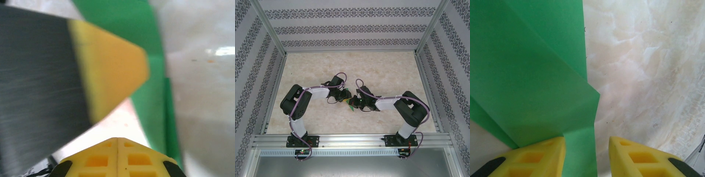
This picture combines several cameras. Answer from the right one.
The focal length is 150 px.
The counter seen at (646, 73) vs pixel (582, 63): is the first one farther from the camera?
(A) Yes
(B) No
A
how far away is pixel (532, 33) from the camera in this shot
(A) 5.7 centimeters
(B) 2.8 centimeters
A
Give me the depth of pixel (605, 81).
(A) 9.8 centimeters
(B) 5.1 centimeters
A
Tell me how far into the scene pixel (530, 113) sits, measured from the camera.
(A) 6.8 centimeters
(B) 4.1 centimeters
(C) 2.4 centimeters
A
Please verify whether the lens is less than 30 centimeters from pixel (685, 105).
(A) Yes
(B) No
A
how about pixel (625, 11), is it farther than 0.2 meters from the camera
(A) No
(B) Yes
A
